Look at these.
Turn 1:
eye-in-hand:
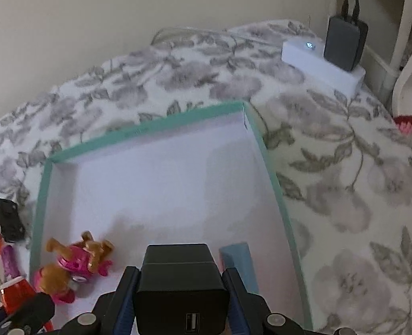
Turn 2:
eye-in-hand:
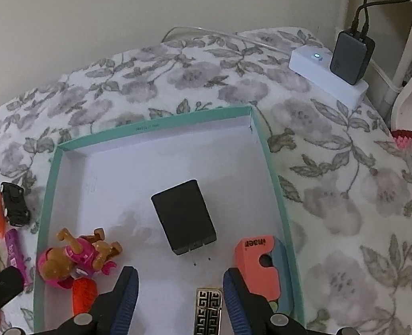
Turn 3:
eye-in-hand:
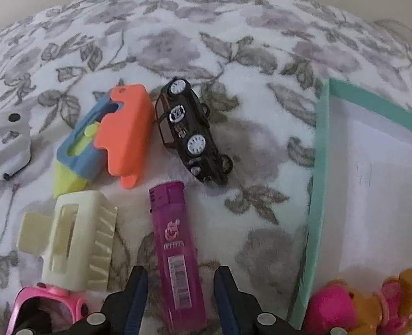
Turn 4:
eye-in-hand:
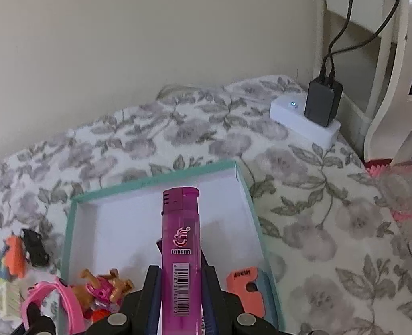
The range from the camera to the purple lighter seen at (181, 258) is 11.7 centimeters.
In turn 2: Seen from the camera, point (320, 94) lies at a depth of 30.7 centimeters.
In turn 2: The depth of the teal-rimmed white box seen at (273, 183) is 21.4 centimeters.
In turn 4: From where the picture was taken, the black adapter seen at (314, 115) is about 34.0 centimeters away.
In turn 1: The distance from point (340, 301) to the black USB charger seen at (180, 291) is 14.7 centimeters.
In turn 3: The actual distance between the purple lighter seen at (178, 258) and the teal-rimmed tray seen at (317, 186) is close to 8.4 centimeters.
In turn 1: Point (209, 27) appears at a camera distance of 42.2 centimeters.
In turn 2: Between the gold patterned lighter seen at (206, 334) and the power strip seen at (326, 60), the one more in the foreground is the gold patterned lighter.
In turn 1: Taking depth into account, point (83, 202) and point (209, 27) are 38.8 centimeters apart.
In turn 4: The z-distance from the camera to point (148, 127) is 43.2 centimeters.
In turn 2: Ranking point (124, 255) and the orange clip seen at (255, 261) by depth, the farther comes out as point (124, 255).
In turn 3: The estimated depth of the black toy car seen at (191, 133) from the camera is 12.5 centimeters.
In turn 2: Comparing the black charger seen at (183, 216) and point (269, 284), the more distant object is the black charger seen at (183, 216).
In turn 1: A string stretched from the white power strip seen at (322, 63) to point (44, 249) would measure 39.2 centimeters.
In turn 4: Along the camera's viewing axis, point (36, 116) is 46.4 centimeters out.
